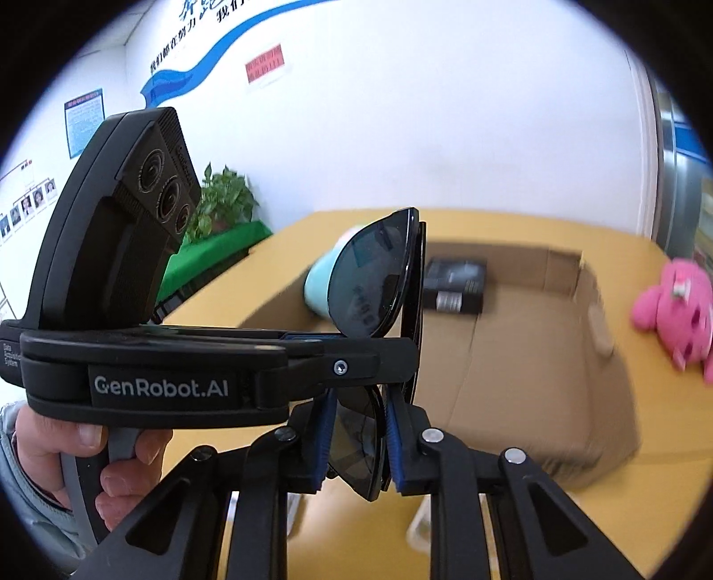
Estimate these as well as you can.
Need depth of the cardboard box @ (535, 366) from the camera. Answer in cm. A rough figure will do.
Approx. 28 cm.
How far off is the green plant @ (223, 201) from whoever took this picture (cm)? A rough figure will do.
Approx. 108 cm.
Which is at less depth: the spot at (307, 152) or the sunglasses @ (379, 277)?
The sunglasses @ (379, 277).
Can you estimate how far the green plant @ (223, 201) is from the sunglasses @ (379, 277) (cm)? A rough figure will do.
Approx. 125 cm.
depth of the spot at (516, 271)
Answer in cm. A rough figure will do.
Approx. 40 cm.
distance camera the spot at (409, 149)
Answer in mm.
Approx. 810 mm.
